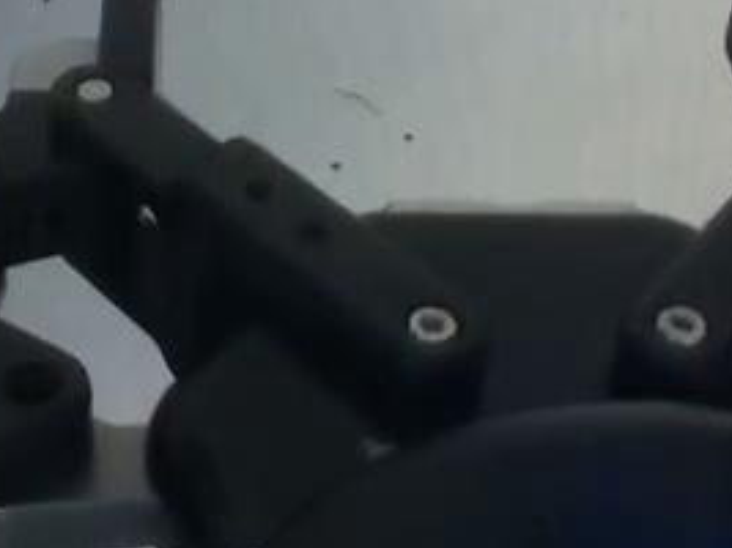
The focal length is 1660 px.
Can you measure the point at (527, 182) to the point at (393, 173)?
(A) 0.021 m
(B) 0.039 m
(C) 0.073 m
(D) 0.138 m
(B)
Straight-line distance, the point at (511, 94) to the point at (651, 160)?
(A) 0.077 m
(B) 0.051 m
(B)
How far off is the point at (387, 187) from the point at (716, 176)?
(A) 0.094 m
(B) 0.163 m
(A)
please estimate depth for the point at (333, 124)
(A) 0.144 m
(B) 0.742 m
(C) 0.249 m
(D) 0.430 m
(D)
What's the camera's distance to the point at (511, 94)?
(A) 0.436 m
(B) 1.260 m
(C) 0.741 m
(A)
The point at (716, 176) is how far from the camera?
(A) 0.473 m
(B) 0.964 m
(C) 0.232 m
(A)
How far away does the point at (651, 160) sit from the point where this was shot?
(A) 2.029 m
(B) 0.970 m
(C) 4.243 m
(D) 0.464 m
(D)
